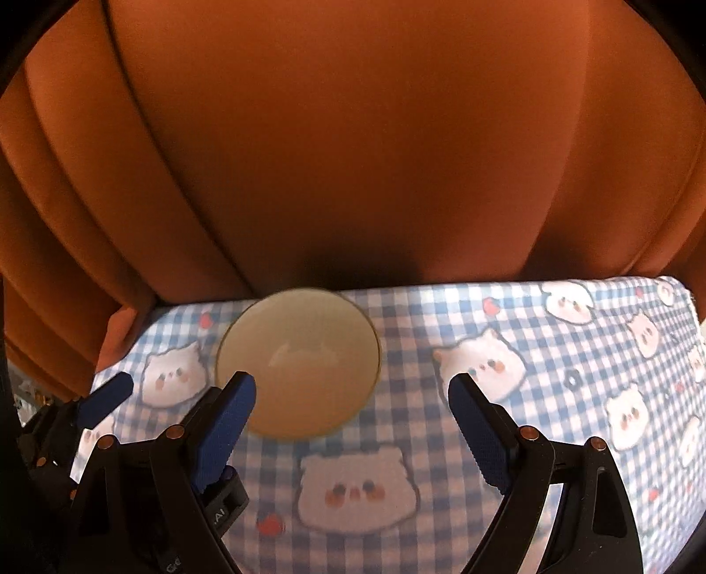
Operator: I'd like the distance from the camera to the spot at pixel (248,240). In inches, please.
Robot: Looks like 9.5 in.
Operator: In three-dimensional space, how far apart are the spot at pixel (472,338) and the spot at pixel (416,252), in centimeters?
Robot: Around 10.8 cm, point to point.
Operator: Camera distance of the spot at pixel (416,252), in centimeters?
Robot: The depth is 26.8 cm.
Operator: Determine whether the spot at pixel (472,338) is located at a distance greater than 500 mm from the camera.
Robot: No
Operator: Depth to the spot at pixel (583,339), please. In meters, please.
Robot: Close to 0.245 m.
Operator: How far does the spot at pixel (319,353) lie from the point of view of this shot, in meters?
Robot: 0.231 m from the camera.
